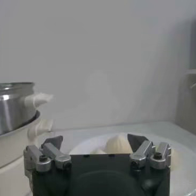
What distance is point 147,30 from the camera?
0.69 metres

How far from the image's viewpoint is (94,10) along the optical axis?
649 millimetres

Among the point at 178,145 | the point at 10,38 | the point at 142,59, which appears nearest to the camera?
the point at 178,145

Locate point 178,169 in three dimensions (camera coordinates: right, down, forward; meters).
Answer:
(0.182, 0.163, 0.400)

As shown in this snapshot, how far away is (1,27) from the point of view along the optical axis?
0.61 meters

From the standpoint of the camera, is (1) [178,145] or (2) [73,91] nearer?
(1) [178,145]

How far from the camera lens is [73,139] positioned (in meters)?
0.61

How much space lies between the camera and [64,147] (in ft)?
1.79

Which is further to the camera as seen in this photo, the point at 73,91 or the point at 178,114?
the point at 178,114

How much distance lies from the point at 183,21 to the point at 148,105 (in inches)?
14.29

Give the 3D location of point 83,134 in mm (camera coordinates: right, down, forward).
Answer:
(-55, 138, 649)

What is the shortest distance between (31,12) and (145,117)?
607mm

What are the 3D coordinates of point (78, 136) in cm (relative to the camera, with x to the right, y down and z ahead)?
(-7.1, 13.9, 63.8)

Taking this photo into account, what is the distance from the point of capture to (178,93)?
0.76 meters

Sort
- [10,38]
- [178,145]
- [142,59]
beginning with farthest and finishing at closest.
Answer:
[142,59]
[10,38]
[178,145]

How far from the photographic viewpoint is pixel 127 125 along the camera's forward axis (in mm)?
739

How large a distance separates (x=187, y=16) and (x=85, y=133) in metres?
0.61

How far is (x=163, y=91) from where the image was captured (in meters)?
0.75

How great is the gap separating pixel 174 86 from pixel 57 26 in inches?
20.96

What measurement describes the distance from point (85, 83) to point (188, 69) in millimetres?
438

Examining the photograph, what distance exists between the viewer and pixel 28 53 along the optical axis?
63.9cm

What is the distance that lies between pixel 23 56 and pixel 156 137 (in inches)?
21.74

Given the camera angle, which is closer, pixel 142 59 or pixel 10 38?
pixel 10 38
